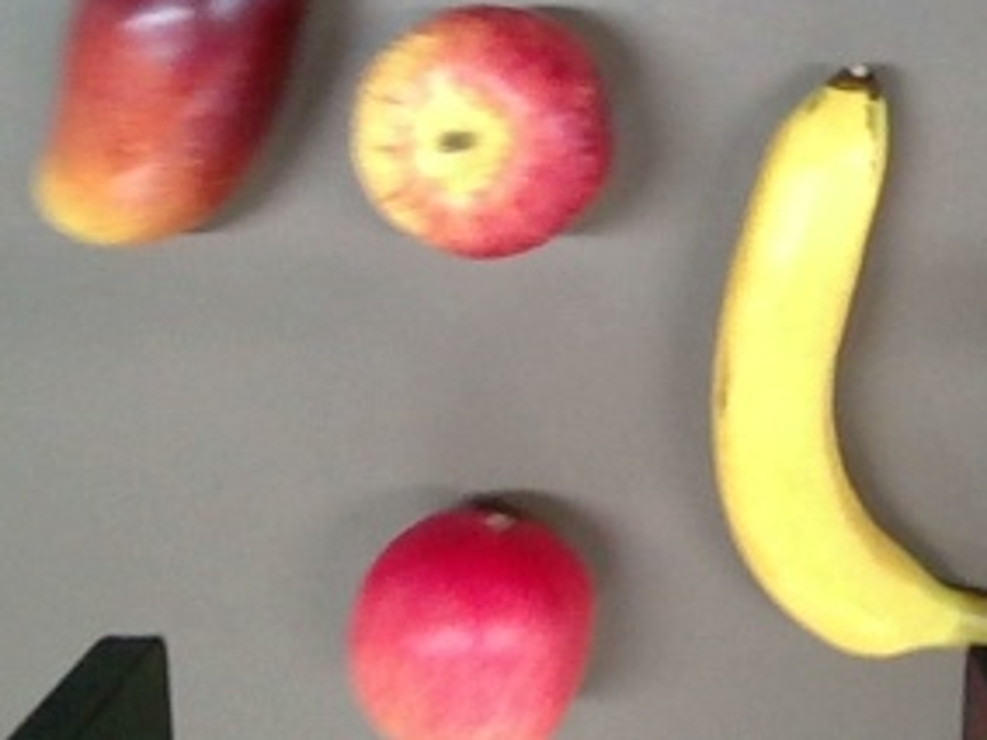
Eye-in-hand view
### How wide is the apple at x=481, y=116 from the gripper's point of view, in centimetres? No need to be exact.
approx. 7 cm

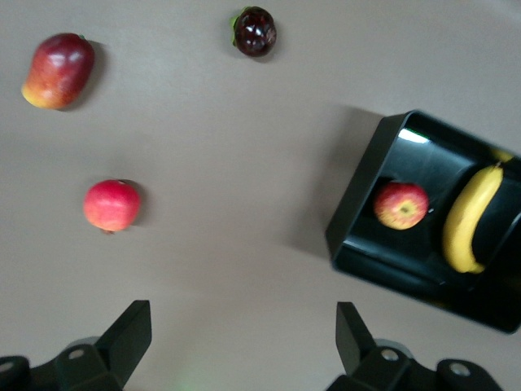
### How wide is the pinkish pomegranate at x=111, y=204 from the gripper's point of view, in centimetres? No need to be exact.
approx. 8 cm

